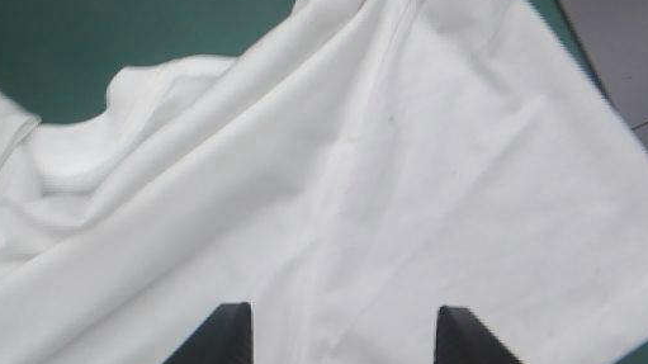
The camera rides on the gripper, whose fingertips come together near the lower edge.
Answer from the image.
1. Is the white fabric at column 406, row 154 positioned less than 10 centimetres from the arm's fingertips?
no
